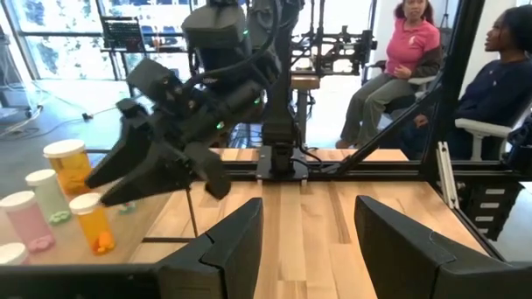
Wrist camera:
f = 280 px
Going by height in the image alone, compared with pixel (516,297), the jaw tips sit higher.
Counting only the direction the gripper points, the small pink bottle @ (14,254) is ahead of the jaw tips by 74 millimetres.
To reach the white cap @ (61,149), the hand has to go left.
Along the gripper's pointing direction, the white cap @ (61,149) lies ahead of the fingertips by 251 millimetres.
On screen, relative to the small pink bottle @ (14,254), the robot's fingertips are higher.
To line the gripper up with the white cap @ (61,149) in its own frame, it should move 300 millimetres left and 56 millimetres down.
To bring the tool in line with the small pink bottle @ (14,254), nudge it left.
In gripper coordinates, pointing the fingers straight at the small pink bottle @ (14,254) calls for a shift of 209 millimetres left and 82 millimetres down.
